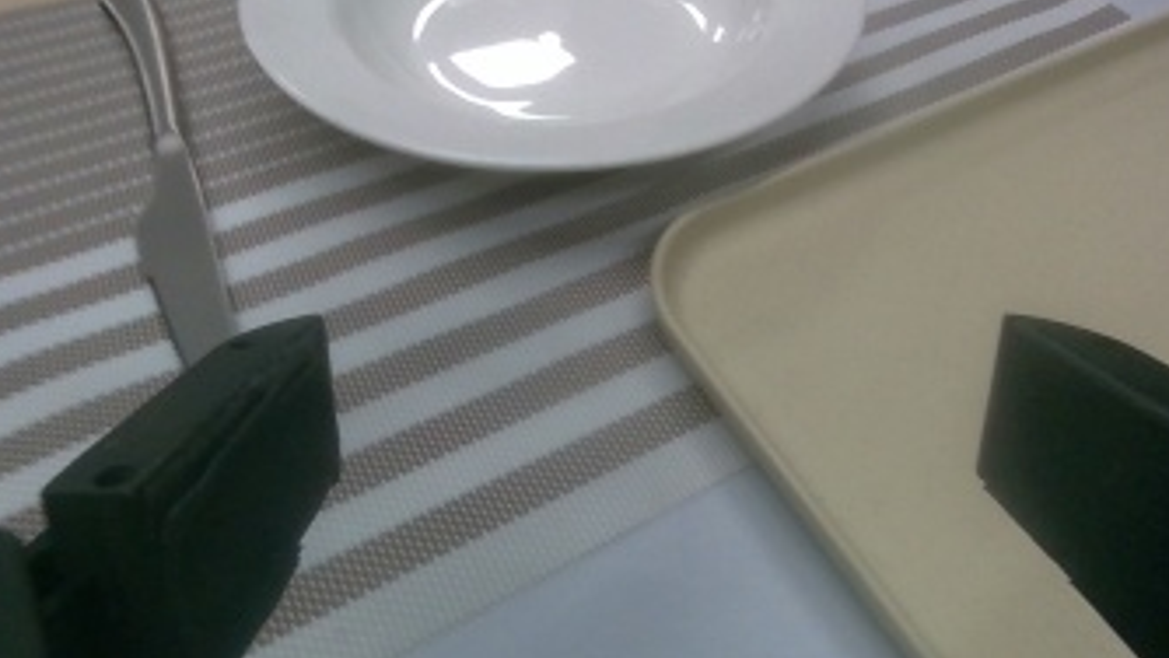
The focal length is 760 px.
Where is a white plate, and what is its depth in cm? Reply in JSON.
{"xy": [575, 26], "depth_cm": 28.9}
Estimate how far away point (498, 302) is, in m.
0.214
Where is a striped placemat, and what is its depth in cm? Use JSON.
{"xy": [537, 432], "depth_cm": 19.0}
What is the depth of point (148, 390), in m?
0.194
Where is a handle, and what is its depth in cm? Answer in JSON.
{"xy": [127, 8], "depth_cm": 29.5}
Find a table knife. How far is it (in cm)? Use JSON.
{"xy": [173, 239], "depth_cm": 22.5}
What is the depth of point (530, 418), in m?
0.192
